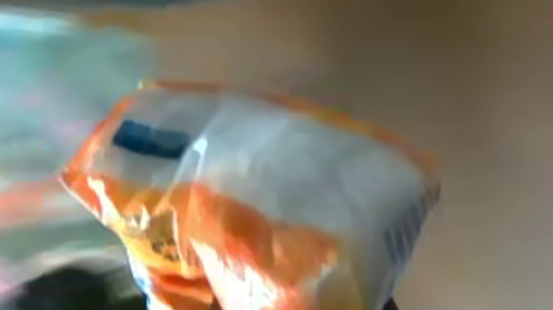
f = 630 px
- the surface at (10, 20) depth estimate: 88.7 centimeters.
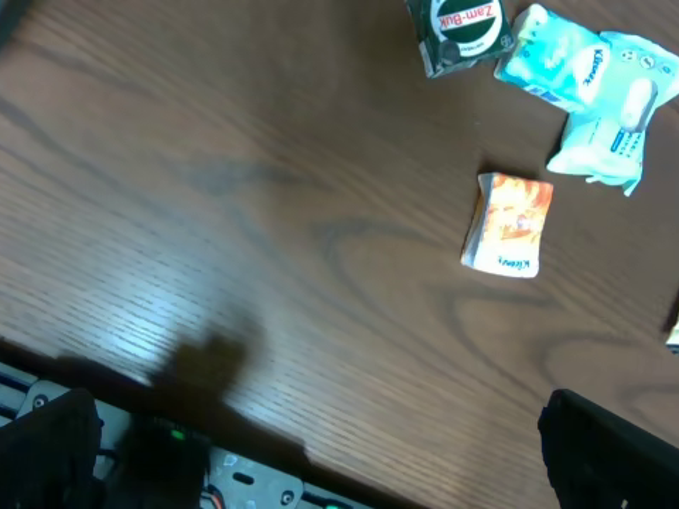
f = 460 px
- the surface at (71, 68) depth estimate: 30.5 centimeters.
